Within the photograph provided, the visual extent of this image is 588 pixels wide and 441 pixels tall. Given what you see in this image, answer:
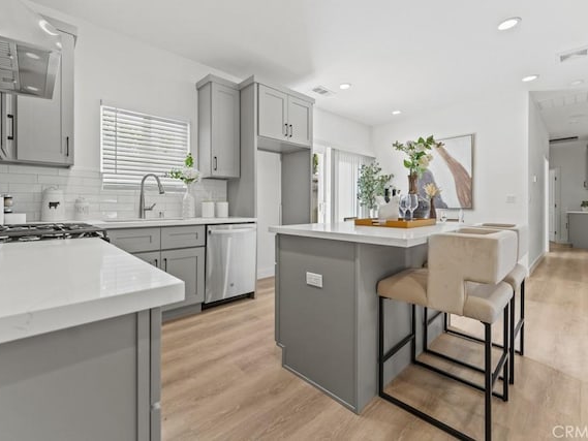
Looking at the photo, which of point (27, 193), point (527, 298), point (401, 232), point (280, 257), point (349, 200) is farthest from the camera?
point (349, 200)

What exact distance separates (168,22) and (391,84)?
291 centimetres

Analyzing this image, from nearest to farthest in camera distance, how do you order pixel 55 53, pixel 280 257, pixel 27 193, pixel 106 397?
pixel 106 397, pixel 55 53, pixel 280 257, pixel 27 193

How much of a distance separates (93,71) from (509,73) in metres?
4.77

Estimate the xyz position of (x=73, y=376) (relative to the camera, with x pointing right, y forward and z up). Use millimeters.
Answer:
(-385, 530, -272)

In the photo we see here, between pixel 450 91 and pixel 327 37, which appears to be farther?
pixel 450 91

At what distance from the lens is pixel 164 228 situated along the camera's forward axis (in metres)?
2.74

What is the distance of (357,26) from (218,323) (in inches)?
119

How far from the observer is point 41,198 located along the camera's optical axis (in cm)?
258

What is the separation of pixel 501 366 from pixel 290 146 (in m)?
3.20

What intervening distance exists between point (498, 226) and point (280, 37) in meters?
2.58

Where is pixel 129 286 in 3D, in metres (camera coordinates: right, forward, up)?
(-0.31, 0.58, -0.13)

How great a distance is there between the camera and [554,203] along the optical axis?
8547mm

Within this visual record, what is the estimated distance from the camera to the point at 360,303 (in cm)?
161

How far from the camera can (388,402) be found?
66.9 inches

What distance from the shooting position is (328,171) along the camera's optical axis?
5516mm

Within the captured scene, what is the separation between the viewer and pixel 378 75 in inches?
161

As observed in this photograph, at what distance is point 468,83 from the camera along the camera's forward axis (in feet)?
14.3

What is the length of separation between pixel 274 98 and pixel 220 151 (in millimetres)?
908

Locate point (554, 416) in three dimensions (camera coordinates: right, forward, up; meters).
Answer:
(1.29, 1.61, -0.98)

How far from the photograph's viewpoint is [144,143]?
10.6ft

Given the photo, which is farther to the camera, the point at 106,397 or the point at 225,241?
the point at 225,241
